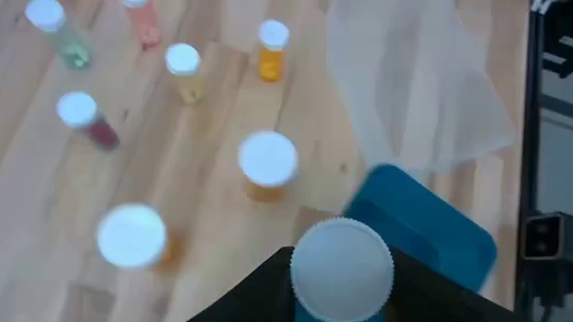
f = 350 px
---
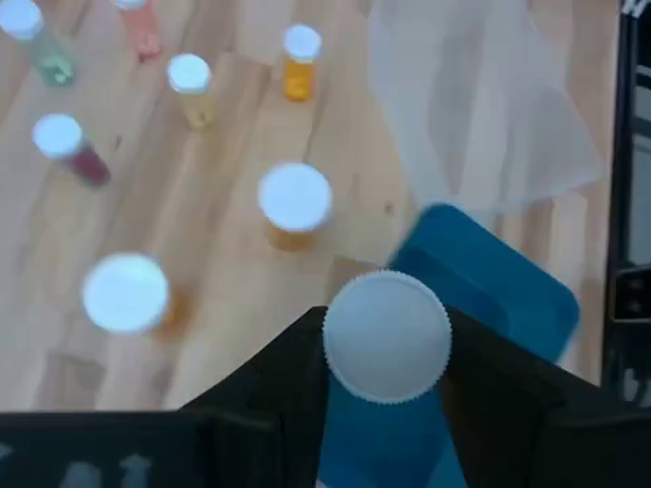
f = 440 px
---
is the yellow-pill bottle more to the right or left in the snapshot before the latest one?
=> left
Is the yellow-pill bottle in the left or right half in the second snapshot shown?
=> left
